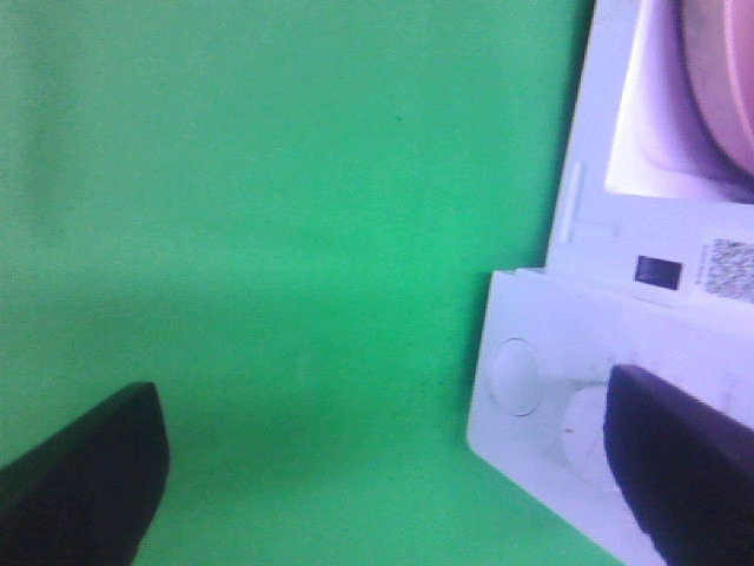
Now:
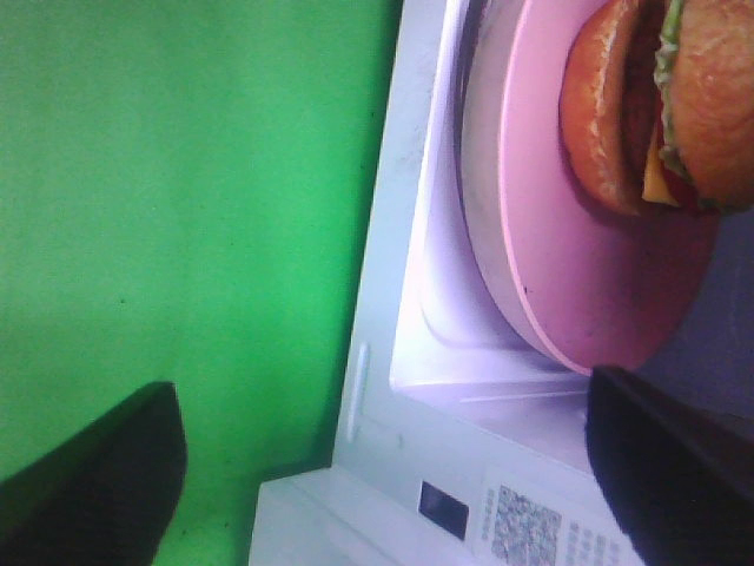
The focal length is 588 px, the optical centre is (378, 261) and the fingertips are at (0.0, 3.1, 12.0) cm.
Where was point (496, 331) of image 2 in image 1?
[698, 164]
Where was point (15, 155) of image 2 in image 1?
out of view
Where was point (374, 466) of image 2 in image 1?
[591, 257]
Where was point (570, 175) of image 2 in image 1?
out of view
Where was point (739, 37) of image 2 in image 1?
out of view
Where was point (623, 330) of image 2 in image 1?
out of view
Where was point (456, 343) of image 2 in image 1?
[664, 166]
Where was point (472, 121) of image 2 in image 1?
out of view
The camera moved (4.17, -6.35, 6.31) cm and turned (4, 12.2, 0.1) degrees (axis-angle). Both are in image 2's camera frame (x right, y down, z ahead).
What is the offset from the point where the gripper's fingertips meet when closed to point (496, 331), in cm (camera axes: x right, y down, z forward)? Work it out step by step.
Same point in image 1: (698, 164)
Lens distortion: small
With the camera's turn undone = (698, 164) rotated by (-4, -12.2, -0.1) degrees = (548, 212)
Disparity in y = 212 - 331 = -119 px
Pixels from centre = 212 - 261 = -49 px
Depth = (focal length * move down - pixels from centre * move ahead) / disparity = (588 * (-6.35) - (-49) * 6.31) / (-119) = (-3733.8 - (-309.19)) / (-119) = -3424.61 / (-119) = 28.8 cm
Right of the camera = (x - centre x) * depth / focal length = (496 - 378) * 28.8 / 588 = 5.8 cm
Down from the camera = (y - centre y) * depth / focal length = (331 - 261) * 28.8 / 588 = 3.4 cm
From the fingertips = (right, down, depth) - fingertips = (5.8, 3.4, 28.8) - (0.0, 3.1, 12.0) = (5.8, 0.3, 16.8) cm
Between the fingers? no
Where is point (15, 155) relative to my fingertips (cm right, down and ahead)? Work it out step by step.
Same point in image 1: out of view, so can't triangulate
Depth ~ 18.8 cm
Right of the camera ~ -11.4 cm
Down from the camera ~ -3.4 cm
From the fingertips = (right, down, depth) - fingertips = (-11.4, -3.4, 18.8) - (0.0, 3.1, 12.0) = (-11.4, -6.5, 6.8) cm
Between the fingers? no
